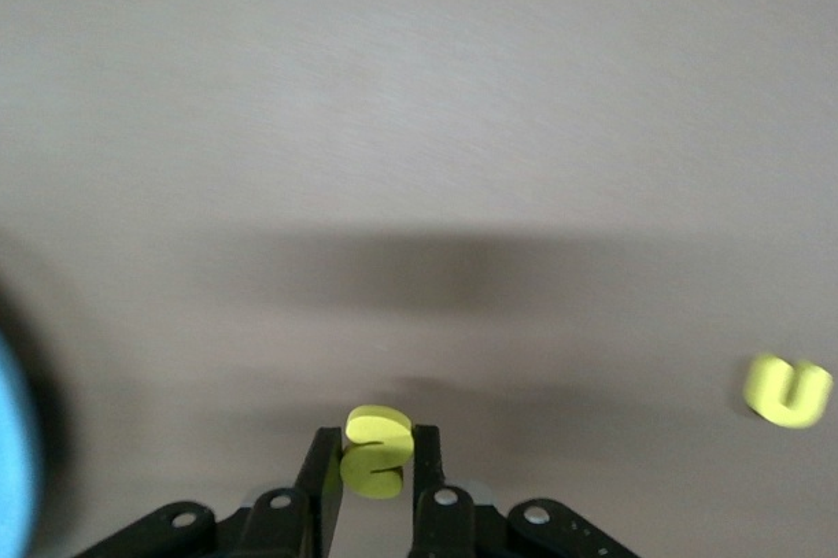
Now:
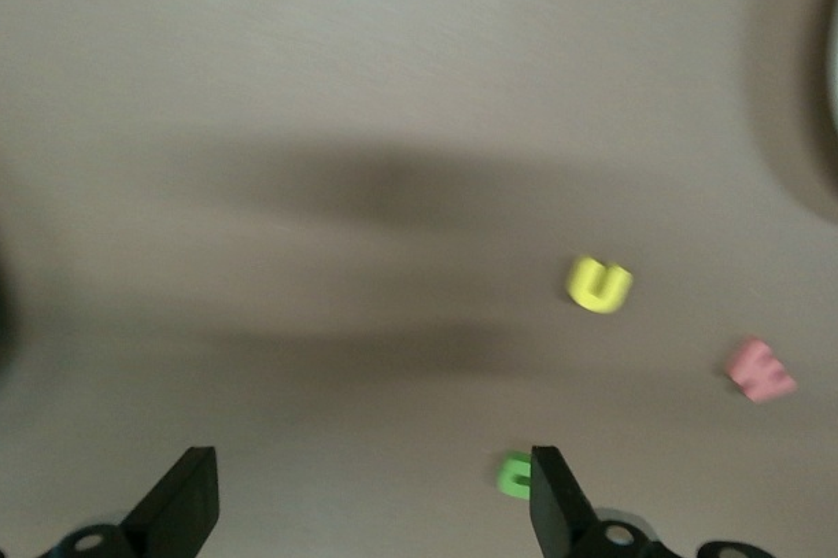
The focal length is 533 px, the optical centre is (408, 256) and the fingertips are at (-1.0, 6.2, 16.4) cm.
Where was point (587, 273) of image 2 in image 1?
[772, 378]
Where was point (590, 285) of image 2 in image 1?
[778, 393]
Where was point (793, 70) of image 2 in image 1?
out of view
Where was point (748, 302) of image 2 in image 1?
out of view
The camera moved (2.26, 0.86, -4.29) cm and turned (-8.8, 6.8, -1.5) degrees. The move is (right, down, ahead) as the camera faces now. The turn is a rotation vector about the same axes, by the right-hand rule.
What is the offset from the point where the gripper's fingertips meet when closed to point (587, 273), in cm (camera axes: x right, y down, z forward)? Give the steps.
Same point in image 1: (772, 378)
Lens distortion: small
With the camera's turn undone = (772, 378) rotated by (8.8, -6.8, 1.5) degrees = (677, 297)
Shift in x = 677 - 587 = 90 px
Pixels from centre = 677 - 408 = 269 px
Depth = (focal length × move right - pixels from centre × move ahead) / shift = (533 × 2.26 - 269 × (-4.29)) / 90 = (1204.58 - (-1154.01)) / 90 = 2358.59 / 90 = 26.2 cm
Right of the camera = (x - centre x) × depth / focal length = (587 - 408) × 26.2 / 533 = 8.8 cm
Down from the camera = (y - centre y) × depth / focal length = (273 - 256) × 26.2 / 533 = 0.8 cm
Offset = (right, down, depth) - fingertips = (8.8, 0.8, 26.2) - (-1.0, 6.2, 16.4) = (9.8, -5.4, 9.8) cm
Between the fingers? no
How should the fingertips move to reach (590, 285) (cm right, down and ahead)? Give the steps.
Same point in image 1: (778, 393)
Lens distortion: small
With the camera's turn undone = (778, 393) rotated by (8.8, -6.8, 1.5) degrees = (681, 310)
Shift in x = 681 - 590 = 91 px
Pixels from centre = 681 - 408 = 273 px
Depth = (focal length × move right - pixels from centre × move ahead) / shift = (533 × 2.26 - 273 × (-4.29)) / 91 = (1204.58 - (-1171.17)) / 91 = 2375.75 / 91 = 26.1 cm
Right of the camera = (x - centre x) × depth / focal length = (590 - 408) × 26.1 / 533 = 8.9 cm
Down from the camera = (y - centre y) × depth / focal length = (285 - 256) × 26.1 / 533 = 1.4 cm
Offset = (right, down, depth) - fingertips = (8.9, 1.4, 26.1) - (-1.0, 6.2, 16.4) = (9.9, -4.8, 9.7) cm
Between the fingers? no
